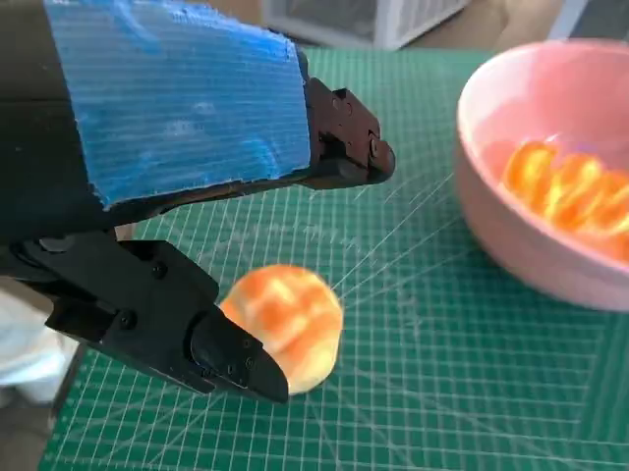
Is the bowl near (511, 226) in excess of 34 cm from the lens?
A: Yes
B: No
B
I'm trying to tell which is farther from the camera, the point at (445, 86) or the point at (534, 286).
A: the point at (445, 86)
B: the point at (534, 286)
A
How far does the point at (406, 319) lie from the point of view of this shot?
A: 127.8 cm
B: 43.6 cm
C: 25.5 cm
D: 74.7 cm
C
